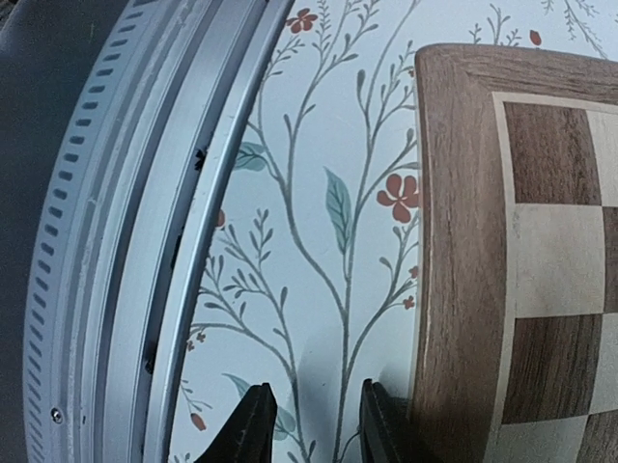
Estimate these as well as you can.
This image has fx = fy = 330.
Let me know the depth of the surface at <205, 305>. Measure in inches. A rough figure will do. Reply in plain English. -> It's about 5 inches away.
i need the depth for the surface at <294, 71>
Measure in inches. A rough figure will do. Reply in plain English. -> Roughly 5 inches from the viewpoint.
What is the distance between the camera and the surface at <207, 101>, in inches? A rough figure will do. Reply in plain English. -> Depth: 5 inches.
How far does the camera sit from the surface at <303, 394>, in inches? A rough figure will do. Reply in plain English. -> Somewhere near 4 inches.
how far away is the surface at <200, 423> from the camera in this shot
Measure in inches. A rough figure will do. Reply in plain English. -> Maybe 5 inches.
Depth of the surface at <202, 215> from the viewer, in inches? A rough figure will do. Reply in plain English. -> Its depth is about 5 inches.
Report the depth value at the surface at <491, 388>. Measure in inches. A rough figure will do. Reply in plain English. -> Roughly 3 inches from the viewpoint.
